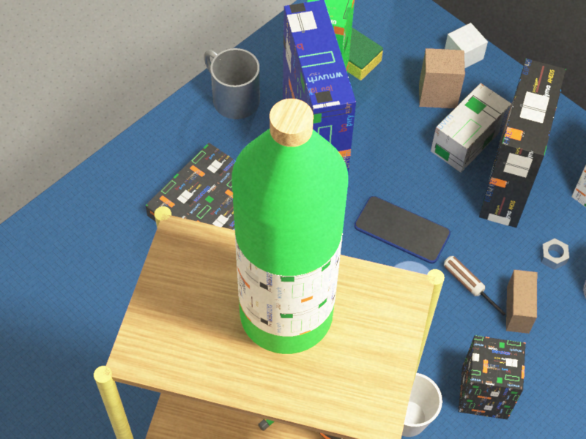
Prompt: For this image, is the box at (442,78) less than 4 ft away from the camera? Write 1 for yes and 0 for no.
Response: 0

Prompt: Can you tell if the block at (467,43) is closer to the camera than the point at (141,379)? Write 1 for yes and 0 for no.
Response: 0

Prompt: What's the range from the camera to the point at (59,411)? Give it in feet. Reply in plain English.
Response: The camera is 5.1 ft from the point at (59,411).

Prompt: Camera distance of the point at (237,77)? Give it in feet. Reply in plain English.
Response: I'd estimate 6.1 ft.

